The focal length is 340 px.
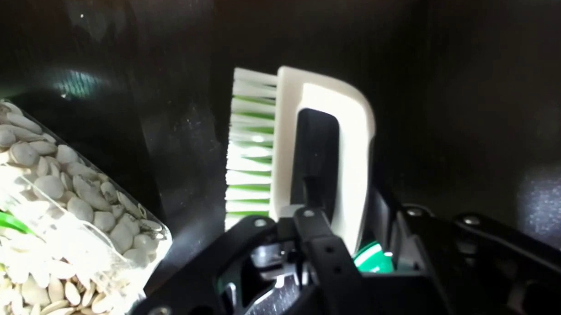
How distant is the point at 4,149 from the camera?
0.17m

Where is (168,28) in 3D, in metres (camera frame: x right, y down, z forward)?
(-0.057, -0.065, 0.171)

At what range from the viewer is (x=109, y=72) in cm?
18.5

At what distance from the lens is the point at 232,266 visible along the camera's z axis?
0.10 m

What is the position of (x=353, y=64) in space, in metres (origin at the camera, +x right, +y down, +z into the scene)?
(0.034, -0.044, 0.159)

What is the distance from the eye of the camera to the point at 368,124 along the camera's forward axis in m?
0.15

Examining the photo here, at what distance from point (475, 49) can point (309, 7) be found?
0.08 metres

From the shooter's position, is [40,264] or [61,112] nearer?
[40,264]

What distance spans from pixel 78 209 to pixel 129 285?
46 mm

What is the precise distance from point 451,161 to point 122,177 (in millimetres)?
184

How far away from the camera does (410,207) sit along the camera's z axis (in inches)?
5.19

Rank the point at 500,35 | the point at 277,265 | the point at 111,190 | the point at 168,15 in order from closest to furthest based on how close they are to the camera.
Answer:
the point at 277,265, the point at 500,35, the point at 168,15, the point at 111,190

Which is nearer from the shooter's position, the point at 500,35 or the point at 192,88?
the point at 500,35

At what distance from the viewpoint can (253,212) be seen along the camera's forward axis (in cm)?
16.3

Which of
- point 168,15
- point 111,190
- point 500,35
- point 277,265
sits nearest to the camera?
point 277,265

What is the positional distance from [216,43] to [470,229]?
13.8cm

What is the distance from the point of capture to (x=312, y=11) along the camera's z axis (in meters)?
0.15

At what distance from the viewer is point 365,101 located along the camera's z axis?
0.15m

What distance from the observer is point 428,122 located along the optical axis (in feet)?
0.53

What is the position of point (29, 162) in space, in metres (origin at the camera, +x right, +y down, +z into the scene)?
(-0.127, 0.003, 0.172)

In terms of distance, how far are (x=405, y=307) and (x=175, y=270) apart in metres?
0.17

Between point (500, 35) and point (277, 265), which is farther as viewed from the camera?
point (500, 35)

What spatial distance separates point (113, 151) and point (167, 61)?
66mm
